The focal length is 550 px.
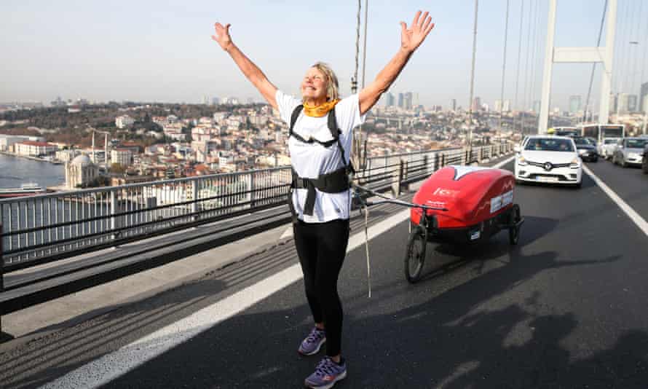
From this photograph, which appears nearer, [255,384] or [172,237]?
[255,384]

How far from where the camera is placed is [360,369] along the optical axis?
3674 mm

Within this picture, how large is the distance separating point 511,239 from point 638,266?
5.43 ft

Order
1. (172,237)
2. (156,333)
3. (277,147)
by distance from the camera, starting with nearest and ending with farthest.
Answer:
1. (156,333)
2. (172,237)
3. (277,147)

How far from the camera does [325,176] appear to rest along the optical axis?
3422mm

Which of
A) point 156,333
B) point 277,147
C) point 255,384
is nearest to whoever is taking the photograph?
point 255,384

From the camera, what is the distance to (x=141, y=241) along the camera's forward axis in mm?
7781

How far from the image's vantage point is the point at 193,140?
1443 centimetres

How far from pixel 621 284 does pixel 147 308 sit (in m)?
4.94

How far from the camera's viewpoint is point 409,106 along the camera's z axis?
156 feet

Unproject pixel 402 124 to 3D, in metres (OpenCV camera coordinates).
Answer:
(3.64, -3.27, 25.81)

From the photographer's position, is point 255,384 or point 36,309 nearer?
point 255,384

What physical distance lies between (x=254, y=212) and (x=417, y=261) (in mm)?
4269

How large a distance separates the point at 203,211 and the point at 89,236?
6.38ft

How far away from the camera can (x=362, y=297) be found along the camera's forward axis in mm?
5285

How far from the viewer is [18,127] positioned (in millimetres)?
10523

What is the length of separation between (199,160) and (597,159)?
1253 inches

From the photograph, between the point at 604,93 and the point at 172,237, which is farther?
the point at 604,93

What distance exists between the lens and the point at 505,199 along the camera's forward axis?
7.61m

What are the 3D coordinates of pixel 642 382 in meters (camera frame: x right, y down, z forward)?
(2.07, 1.22, 3.61)

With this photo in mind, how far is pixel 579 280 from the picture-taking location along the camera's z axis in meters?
6.23

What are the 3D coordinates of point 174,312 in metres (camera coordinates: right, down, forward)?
(-1.27, 1.00, 4.70)

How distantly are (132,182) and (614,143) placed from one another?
1618 inches
